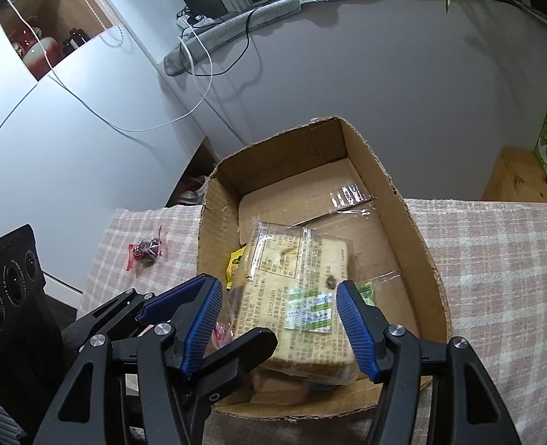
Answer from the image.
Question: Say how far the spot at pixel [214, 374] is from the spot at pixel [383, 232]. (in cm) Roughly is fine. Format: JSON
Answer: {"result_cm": 18}

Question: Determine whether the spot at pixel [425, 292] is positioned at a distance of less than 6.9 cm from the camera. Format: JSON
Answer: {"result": false}

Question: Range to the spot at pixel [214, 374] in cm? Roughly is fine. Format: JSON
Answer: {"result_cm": 8}

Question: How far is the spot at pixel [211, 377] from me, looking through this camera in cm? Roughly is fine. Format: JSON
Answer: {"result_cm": 8}

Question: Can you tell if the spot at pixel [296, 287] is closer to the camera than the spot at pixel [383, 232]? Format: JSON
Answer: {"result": true}

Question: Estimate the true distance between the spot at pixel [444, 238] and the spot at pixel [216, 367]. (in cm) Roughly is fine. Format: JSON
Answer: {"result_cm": 21}

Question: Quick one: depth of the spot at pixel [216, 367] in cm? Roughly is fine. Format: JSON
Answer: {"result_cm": 8}

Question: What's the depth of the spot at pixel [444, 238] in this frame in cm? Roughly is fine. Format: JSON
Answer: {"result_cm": 17}

